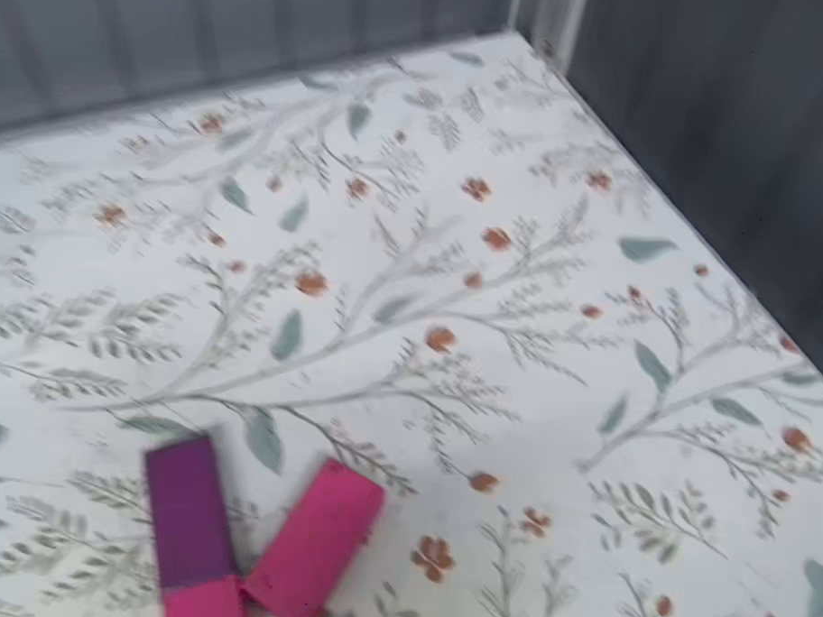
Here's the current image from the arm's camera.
**What depth does the camera see the slanted pink block at [301, 568] at?**
~23.3 centimetres

**How wide is the slanted pink block at [301, 568] where the fingers would close on it?**
~3.0 centimetres

